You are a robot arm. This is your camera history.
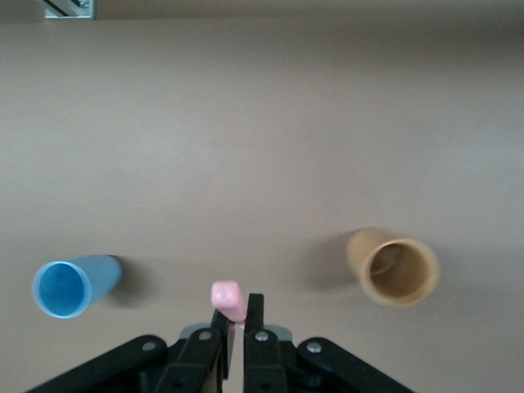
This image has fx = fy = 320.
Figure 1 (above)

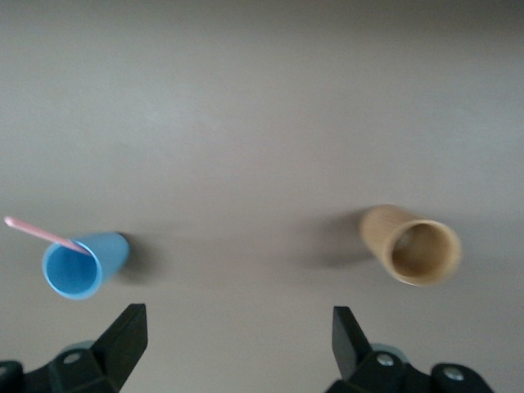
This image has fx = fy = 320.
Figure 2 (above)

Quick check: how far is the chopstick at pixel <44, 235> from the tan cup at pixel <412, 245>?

Roughly 49cm

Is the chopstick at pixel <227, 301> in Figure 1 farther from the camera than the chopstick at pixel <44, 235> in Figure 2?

No

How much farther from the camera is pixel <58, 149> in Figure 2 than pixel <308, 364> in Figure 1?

40cm

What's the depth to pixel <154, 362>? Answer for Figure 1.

Roughly 11cm

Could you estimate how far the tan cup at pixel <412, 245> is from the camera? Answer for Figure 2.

Roughly 46cm

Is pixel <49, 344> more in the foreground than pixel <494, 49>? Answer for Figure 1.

No

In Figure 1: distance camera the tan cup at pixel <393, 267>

Roughly 47cm

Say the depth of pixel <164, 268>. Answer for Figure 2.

Roughly 52cm

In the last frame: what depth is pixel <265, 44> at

Roughly 46cm

